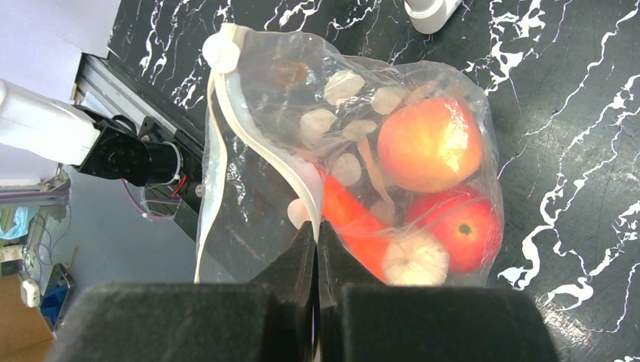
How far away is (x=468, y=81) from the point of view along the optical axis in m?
0.31

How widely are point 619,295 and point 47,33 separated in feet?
2.79

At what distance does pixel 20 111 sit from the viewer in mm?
310

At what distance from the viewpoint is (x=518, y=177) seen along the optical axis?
0.970 ft

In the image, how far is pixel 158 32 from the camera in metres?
0.53

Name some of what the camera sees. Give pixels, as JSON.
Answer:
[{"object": "zipper", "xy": [210, 151]}, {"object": "zip-top bag", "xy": [355, 105]}]

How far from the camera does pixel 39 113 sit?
322mm

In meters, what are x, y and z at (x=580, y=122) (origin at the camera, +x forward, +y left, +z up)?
(0.273, -0.220, 0.052)

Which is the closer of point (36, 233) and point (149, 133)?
point (149, 133)

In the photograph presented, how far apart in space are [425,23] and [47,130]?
389 mm

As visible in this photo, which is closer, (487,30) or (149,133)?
(487,30)

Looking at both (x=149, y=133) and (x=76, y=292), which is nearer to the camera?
(x=149, y=133)

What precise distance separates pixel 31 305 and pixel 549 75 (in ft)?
3.37

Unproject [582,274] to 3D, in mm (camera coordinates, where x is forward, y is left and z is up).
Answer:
(275, -222, -77)

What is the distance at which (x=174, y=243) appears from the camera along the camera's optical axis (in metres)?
0.52

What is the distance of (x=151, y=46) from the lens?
1.755ft

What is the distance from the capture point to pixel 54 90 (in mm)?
618

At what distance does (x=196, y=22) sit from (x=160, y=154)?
207mm
